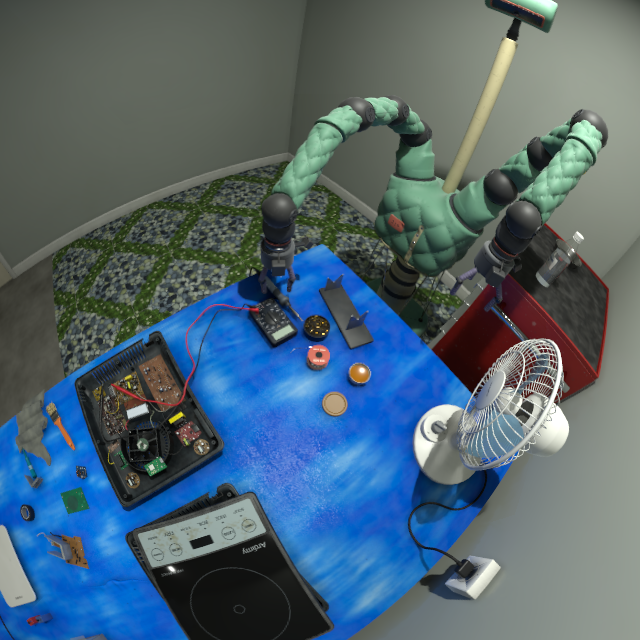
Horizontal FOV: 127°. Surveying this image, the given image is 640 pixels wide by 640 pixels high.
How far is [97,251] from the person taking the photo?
1.766 metres

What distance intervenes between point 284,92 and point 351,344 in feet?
8.681

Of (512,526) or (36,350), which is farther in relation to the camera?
(36,350)

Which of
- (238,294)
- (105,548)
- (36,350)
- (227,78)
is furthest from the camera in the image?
(227,78)

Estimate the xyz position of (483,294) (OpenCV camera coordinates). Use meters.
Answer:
(0.512, -0.080, 0.801)

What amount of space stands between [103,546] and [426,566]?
2.395 feet

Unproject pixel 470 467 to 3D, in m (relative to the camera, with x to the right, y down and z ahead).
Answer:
(0.249, 0.244, 0.389)

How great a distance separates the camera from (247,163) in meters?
2.537

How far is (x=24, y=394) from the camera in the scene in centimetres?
107.2

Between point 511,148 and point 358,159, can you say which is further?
point 358,159

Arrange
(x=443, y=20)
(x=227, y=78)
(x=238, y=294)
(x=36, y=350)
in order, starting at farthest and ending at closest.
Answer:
(x=227, y=78)
(x=36, y=350)
(x=443, y=20)
(x=238, y=294)

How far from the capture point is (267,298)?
802 mm

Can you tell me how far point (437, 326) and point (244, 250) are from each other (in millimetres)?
1420

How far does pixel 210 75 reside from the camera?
62.79 inches

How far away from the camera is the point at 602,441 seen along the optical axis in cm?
36.8

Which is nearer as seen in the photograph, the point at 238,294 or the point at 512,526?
the point at 512,526

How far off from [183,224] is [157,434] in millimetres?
1948

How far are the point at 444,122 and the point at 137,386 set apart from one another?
201.5cm

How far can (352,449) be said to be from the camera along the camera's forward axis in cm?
60.2

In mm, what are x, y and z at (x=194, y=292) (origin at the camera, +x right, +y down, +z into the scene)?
(-786, -172, 1682)

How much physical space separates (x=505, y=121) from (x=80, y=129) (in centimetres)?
277.5

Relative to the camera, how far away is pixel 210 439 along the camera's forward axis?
0.561 metres

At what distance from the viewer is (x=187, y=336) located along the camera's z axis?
69.9 cm
